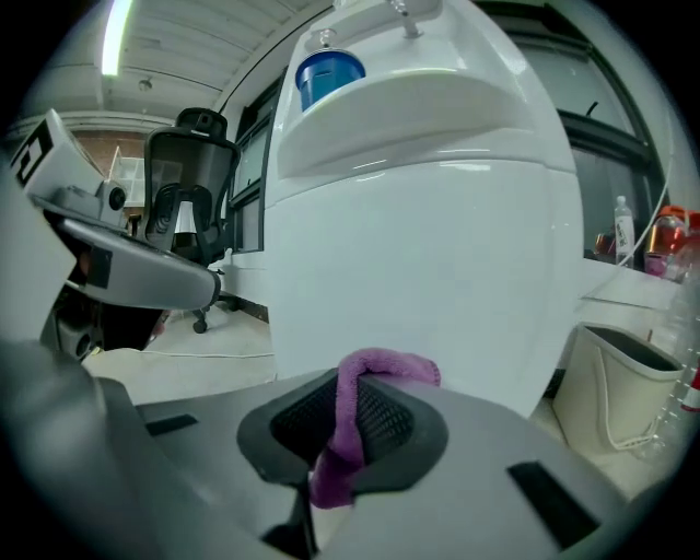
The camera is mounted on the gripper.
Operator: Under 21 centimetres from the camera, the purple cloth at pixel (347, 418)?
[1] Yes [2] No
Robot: 1
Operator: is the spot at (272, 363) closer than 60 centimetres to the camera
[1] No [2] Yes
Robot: 2
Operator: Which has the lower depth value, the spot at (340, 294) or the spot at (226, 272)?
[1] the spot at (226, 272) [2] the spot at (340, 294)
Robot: 2
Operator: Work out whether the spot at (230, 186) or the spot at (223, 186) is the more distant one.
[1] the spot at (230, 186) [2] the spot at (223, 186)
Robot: 1
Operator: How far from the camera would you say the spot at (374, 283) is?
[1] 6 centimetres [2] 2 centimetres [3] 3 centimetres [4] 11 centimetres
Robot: 4
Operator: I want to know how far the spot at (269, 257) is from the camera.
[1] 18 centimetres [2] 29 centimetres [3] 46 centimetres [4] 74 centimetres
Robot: 1
